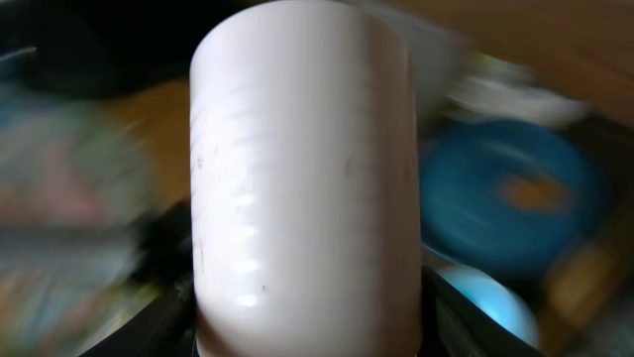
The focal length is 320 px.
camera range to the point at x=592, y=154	38 centimeters
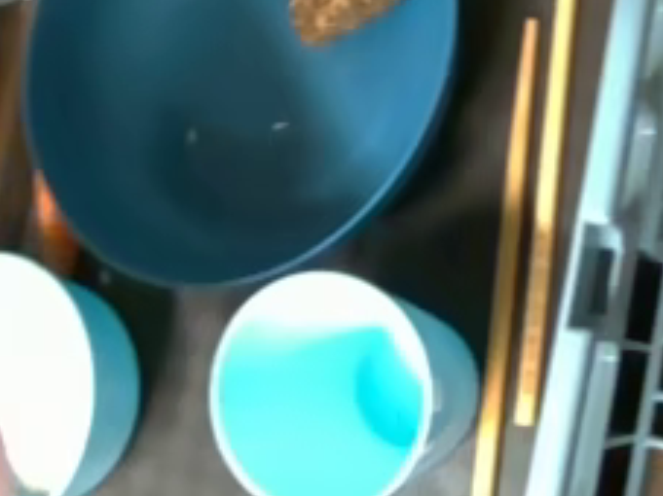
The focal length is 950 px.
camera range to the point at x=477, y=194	37 centimeters
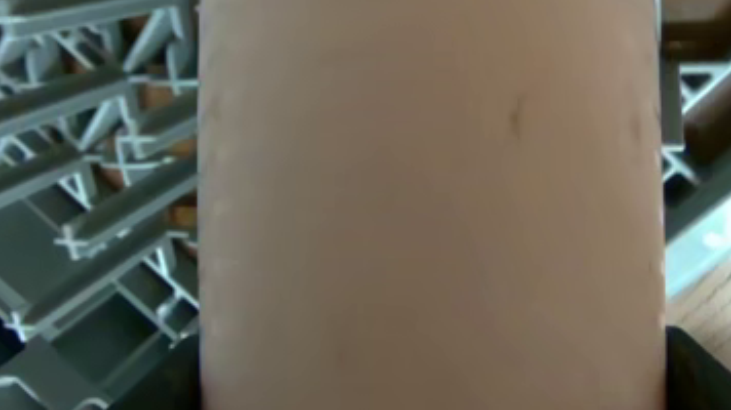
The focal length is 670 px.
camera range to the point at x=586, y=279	7 centimeters
